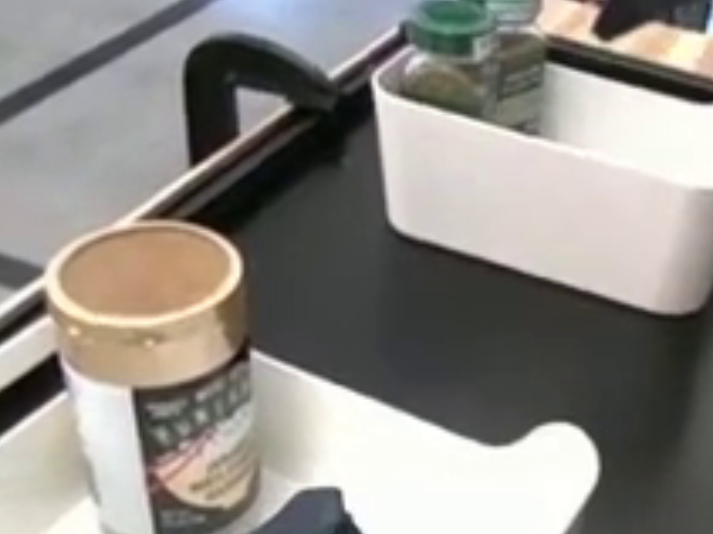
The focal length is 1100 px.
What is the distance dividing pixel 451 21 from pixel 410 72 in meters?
0.033

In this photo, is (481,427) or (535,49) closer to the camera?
(481,427)

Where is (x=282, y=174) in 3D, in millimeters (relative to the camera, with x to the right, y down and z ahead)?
(-38, -52, 653)

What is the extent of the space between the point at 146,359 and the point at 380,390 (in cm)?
17.0

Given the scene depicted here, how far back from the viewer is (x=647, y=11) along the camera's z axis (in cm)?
54.6

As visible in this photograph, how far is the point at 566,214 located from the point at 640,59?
27.1cm

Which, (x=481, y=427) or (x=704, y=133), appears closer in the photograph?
(x=481, y=427)

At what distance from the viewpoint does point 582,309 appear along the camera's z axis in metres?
0.549

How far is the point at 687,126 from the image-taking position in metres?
0.597

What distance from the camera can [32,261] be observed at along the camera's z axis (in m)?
2.078

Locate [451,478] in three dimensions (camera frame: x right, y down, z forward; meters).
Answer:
(0.034, 0.076, 0.391)

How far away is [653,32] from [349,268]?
389mm

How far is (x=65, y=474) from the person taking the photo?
419 millimetres

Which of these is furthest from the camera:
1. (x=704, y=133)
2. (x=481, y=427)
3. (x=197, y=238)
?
(x=704, y=133)

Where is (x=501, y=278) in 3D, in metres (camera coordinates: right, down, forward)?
(0.077, 0.006, 0.572)

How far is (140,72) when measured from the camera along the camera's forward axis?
2.727 meters

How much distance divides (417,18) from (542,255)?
13.6cm

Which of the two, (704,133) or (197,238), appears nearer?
(197,238)

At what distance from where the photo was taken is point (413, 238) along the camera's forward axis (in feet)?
1.970

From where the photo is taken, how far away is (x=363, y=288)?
0.564 m

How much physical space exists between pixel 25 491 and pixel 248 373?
0.089 metres

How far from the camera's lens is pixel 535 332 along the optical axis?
53.4cm

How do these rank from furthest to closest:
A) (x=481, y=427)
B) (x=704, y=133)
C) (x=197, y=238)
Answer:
(x=704, y=133), (x=481, y=427), (x=197, y=238)
